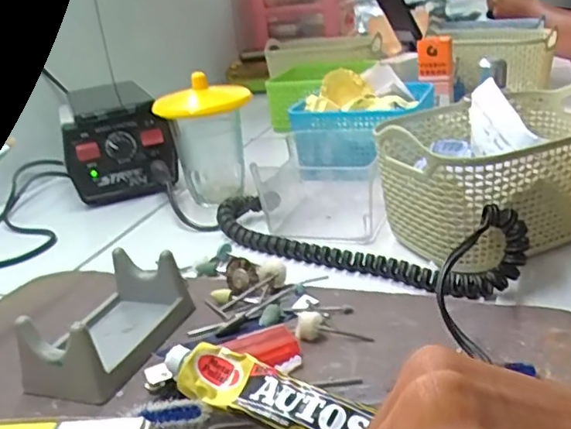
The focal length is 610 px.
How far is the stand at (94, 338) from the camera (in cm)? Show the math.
Opposite edges: (23, 389), (183, 278)
Actual size ≈ 11.2 cm
Apparent size = √((183 - 23)² + (389 - 278)²) = 195 px
Depth = focal length · actual size / apparent size = 610 · 11.2 / 195 = 35.0 cm
